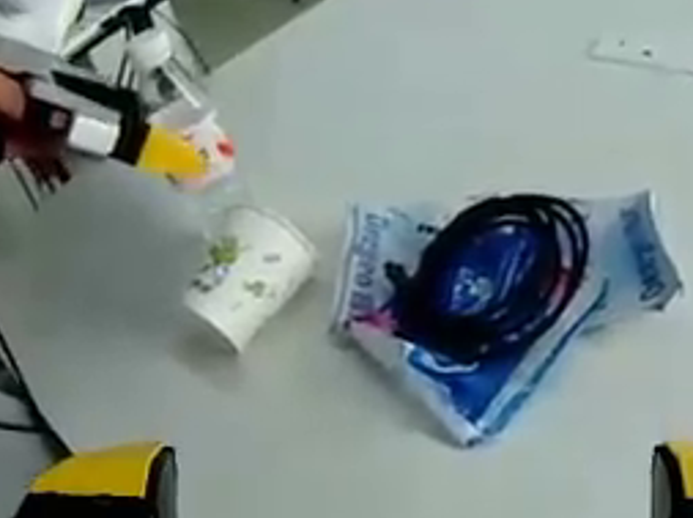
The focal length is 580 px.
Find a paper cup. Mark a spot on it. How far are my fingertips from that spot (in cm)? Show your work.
Where the fingertips would meet: at (446, 428), depth ≈ 12.8 cm
Paper cup: at (256, 259), depth ≈ 34.5 cm
Ahead = object depth - fingertip depth = 34.5 - 12.8 = 21.7 cm
Right of the fingertips ≈ -9.8 cm
Down from the fingertips ≈ -1.5 cm
Total distance = √(ahead² + right² + down²) = √(21.7² + (-9.8)² + (-1.5)²) = 23.9 cm
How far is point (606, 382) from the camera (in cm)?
28.8
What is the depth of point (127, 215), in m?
0.507
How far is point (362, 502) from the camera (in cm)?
26.2
